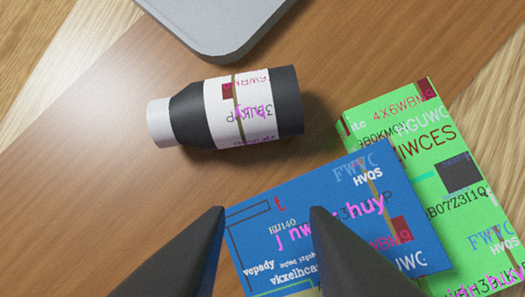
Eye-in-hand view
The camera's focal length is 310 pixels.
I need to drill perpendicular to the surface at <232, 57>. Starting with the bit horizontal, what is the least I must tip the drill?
0°.
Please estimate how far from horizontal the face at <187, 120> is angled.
33°.
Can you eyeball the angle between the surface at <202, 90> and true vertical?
65°.
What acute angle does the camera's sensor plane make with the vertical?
79°.
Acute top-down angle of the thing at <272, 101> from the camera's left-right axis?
9°.
